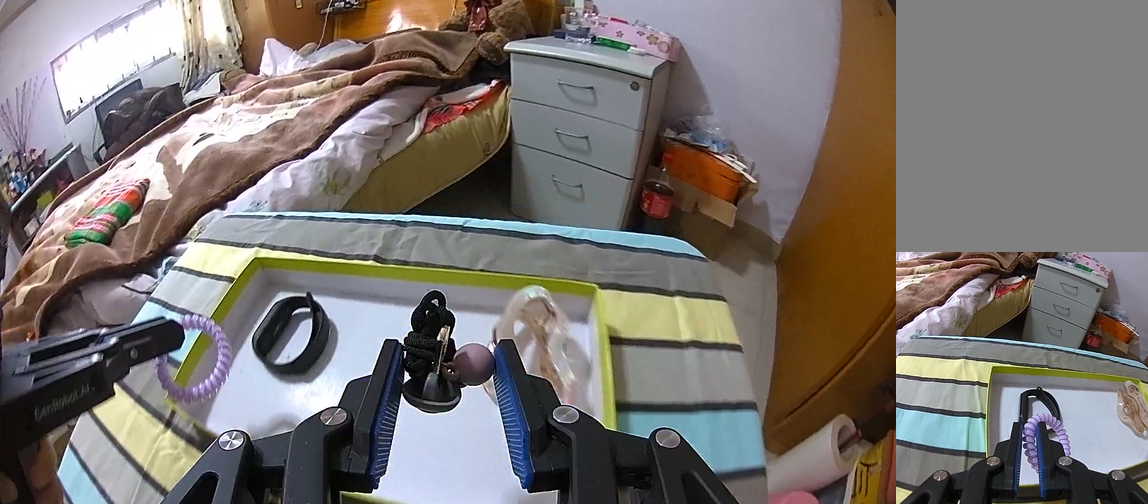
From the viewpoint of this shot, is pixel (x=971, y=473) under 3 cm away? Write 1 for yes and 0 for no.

0

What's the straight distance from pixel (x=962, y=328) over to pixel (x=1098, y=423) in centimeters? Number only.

50.4

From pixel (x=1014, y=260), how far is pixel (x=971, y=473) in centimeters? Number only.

112.4

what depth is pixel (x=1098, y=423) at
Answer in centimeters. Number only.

23.5

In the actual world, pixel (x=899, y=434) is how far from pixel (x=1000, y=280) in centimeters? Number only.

88.0

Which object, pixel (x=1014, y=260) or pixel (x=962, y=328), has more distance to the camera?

pixel (x=1014, y=260)

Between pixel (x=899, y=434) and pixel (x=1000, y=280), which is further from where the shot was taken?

pixel (x=1000, y=280)

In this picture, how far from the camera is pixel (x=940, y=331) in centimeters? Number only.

44.5

